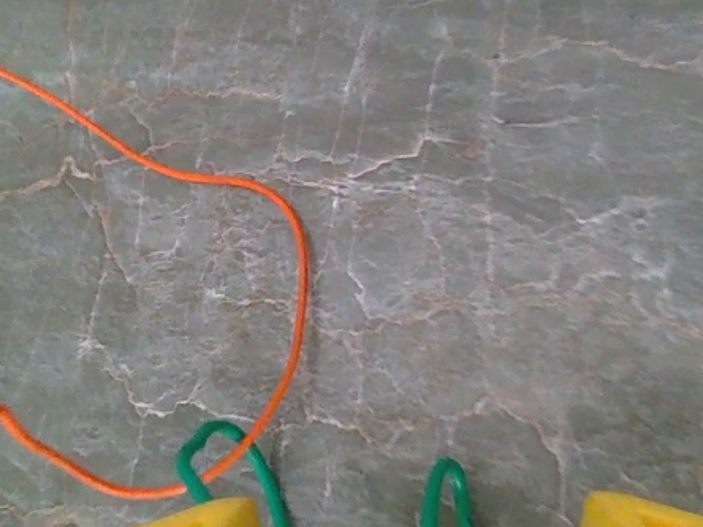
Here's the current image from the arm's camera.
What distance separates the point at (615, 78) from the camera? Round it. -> Approx. 0.12 metres.
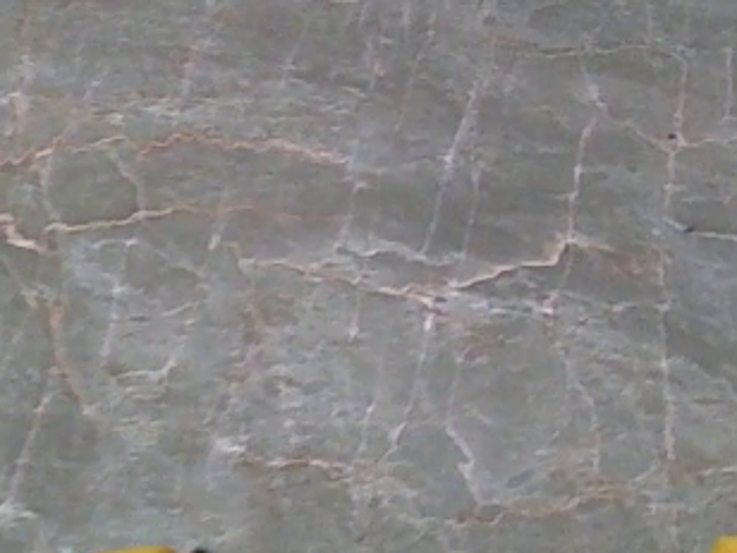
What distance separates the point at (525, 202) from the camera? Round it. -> Approx. 0.15 metres.
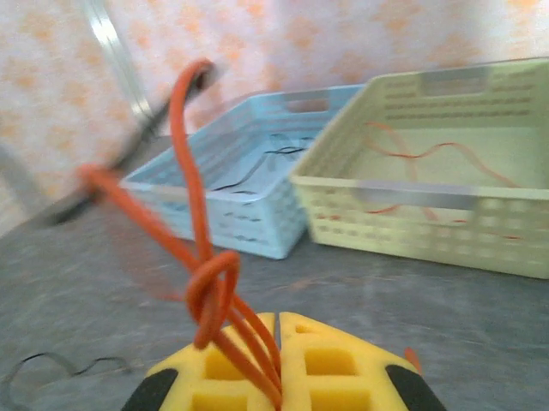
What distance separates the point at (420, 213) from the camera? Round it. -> Approx. 0.26 metres.
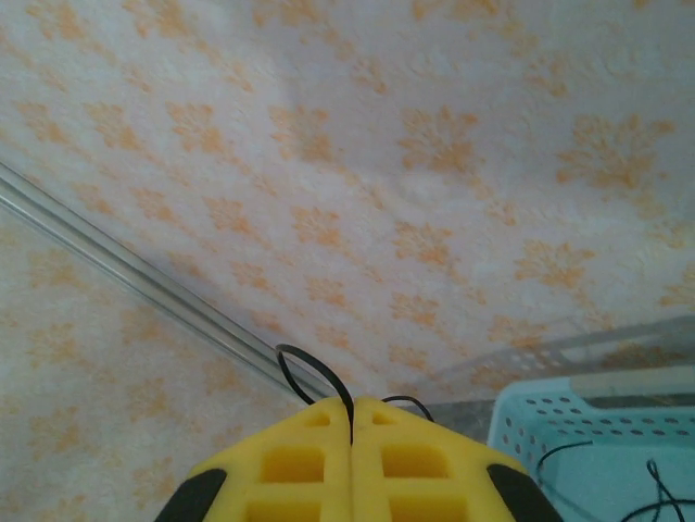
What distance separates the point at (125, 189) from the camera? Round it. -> Approx. 0.44 metres.
